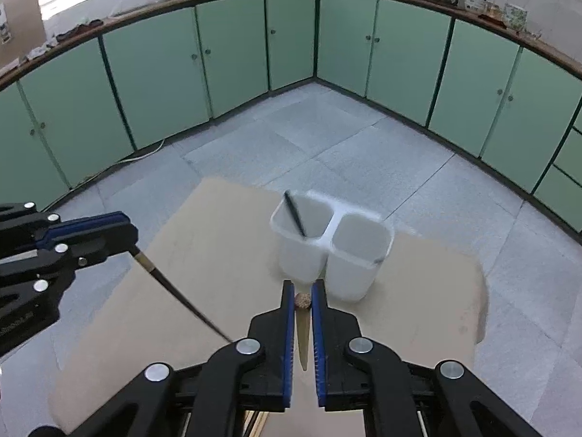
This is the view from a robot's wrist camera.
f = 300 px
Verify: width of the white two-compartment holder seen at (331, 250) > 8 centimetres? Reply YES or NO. YES
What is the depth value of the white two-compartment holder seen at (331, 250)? 34.2 centimetres
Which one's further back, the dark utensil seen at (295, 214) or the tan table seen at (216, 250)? the tan table
